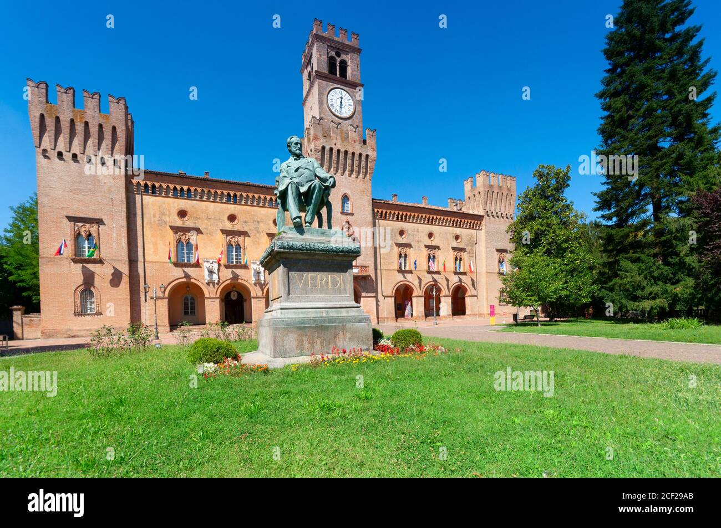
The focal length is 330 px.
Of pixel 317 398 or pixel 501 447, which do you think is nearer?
pixel 501 447

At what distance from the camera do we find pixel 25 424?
4.20m

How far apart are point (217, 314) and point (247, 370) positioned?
921 inches

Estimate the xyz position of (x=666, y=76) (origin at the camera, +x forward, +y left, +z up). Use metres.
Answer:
(23.23, -21.77, 13.36)

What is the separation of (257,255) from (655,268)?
101 ft

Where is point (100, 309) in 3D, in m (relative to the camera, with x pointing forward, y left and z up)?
(24.45, 19.47, -3.44)

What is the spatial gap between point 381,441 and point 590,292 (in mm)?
28727

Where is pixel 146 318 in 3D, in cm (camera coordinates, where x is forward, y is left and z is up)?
(2583, 1689, -434)

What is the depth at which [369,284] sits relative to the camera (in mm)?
33375

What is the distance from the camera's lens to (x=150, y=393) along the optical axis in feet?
17.7

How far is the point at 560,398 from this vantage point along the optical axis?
4.90m

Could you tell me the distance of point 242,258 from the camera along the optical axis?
97.3 feet

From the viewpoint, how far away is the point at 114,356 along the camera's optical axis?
410 inches

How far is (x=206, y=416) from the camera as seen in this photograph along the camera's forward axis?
4227 millimetres

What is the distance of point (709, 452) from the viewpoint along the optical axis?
3.16 metres

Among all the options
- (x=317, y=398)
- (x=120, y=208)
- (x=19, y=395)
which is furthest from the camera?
(x=120, y=208)

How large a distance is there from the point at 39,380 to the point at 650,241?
32.4 m

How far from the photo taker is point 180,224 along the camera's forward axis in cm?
2762

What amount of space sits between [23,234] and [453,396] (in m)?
45.7

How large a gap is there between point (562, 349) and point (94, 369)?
13.3 m
